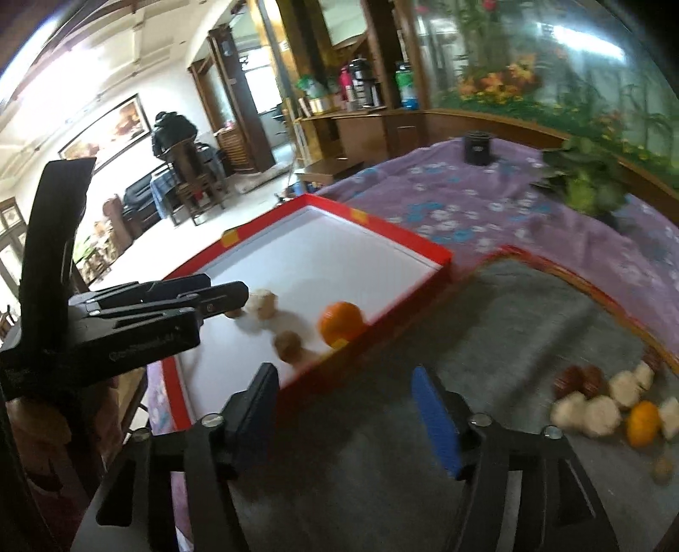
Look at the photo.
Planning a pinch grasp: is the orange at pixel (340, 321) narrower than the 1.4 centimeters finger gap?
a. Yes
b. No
b
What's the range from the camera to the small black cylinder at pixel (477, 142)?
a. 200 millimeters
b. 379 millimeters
b
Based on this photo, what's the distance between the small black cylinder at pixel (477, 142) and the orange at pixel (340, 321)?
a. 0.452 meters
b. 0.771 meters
a
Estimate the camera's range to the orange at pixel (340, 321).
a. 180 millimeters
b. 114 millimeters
a
